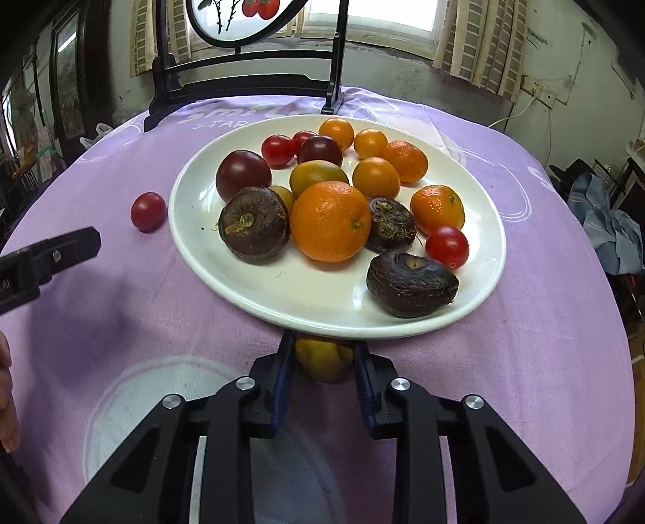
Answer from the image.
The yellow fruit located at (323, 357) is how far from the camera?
0.104 metres

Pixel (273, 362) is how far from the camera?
0.093 metres

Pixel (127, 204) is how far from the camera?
0.184 metres

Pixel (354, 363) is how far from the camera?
0.102 metres

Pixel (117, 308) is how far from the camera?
0.125 metres

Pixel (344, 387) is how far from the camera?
0.114 metres

